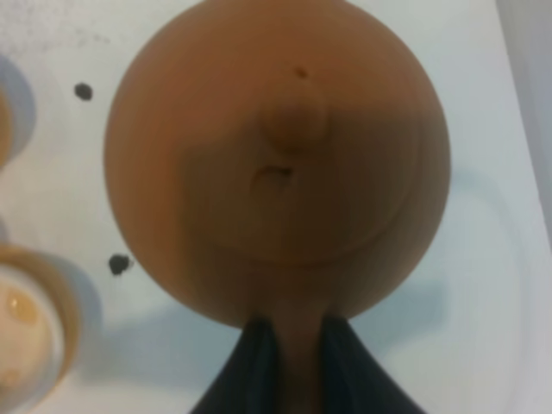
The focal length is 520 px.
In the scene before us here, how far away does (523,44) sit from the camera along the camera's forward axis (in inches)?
14.03

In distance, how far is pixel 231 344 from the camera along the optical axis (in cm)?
25.6

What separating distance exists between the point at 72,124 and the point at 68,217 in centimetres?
4.0

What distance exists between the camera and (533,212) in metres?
0.356

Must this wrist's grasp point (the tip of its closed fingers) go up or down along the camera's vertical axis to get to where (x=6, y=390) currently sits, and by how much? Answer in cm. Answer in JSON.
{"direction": "down", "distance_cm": 3.5}

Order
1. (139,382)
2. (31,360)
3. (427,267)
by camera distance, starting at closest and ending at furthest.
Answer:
(31,360) → (139,382) → (427,267)

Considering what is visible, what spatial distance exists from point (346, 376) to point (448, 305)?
0.823ft

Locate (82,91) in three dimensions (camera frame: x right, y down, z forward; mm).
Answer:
(-84, -50, 228)

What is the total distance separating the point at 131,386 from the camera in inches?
9.21

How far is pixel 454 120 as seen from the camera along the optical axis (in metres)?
0.327

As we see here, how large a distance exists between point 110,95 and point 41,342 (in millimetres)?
107

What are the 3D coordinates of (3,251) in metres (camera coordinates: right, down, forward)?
(-0.107, 0.017, 0.207)

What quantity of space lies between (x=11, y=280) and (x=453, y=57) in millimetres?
273

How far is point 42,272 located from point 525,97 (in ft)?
1.032

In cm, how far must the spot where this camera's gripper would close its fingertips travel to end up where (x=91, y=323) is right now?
13.6

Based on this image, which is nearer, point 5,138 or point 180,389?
point 5,138

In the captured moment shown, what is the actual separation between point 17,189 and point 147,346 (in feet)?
0.286

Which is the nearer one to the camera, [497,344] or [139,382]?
[139,382]

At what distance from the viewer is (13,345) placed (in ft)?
0.657

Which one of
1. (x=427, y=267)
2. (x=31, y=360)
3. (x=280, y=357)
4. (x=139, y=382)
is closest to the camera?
(x=280, y=357)

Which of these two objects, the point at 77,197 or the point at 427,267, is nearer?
the point at 77,197

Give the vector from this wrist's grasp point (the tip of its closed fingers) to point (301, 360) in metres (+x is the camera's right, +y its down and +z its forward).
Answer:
(0.002, 0.001, -0.015)

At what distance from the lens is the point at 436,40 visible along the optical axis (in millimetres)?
322

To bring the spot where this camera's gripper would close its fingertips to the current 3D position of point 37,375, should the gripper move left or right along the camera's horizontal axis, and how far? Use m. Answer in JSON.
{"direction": "left", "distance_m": 0.089}

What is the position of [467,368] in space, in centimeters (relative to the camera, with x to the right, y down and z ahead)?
(11.6, 9.9, 32.6)

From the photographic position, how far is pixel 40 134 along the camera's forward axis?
0.220 m

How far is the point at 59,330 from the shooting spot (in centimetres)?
20.5
